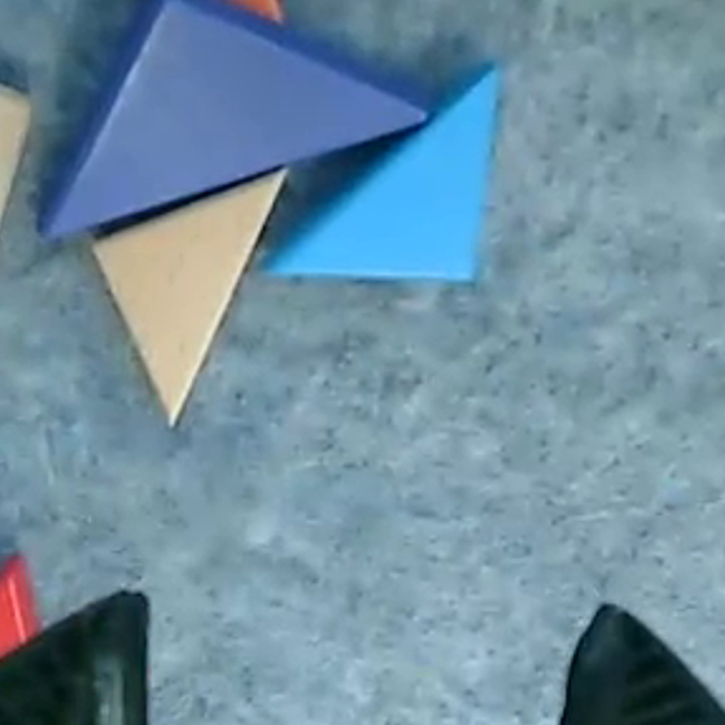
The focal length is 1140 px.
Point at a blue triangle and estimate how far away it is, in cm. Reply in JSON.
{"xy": [407, 223], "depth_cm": 18.2}
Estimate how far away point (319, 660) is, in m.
0.22
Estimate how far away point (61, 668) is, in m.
0.11
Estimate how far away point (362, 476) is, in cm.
20.7
